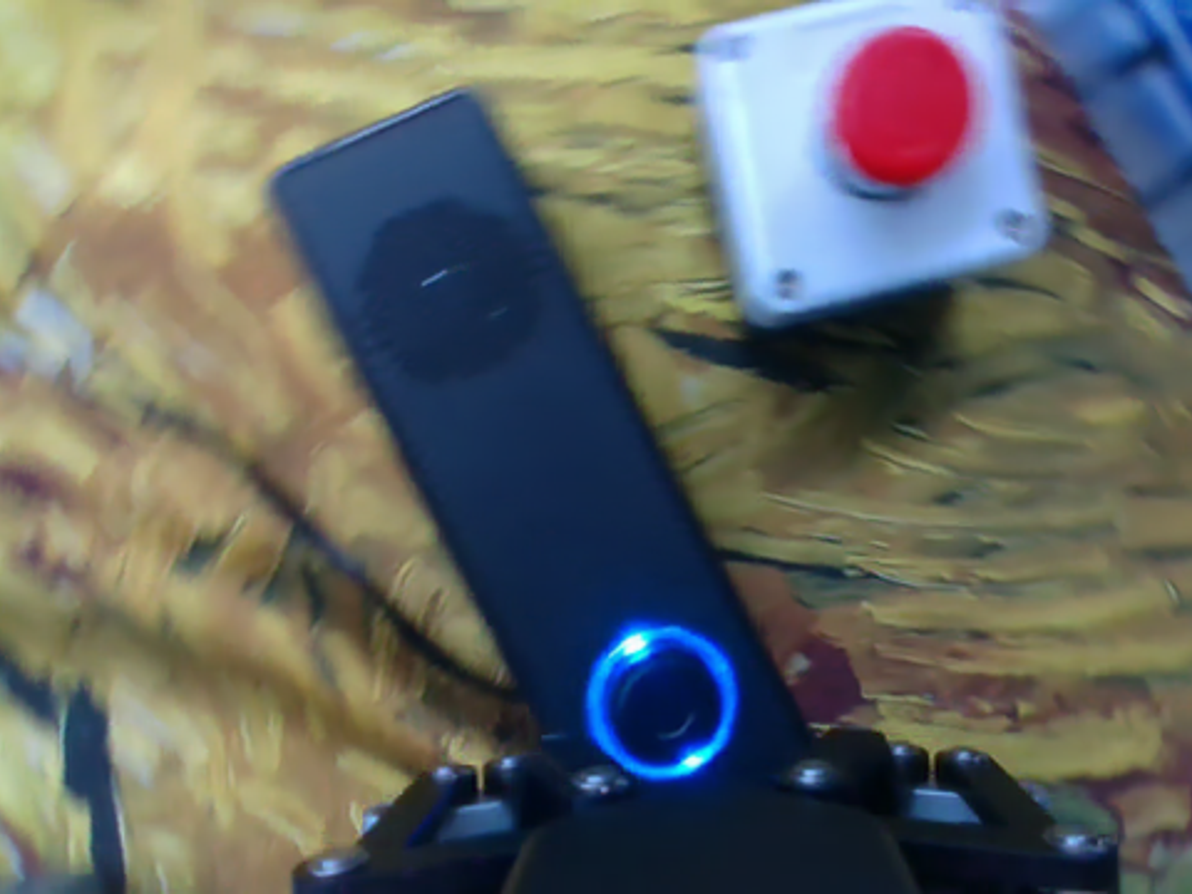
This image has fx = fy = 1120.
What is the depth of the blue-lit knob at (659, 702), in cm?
27.1
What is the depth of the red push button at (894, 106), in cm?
24.7
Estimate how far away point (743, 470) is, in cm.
33.1
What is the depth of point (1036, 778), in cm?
33.6
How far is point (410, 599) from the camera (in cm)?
32.0
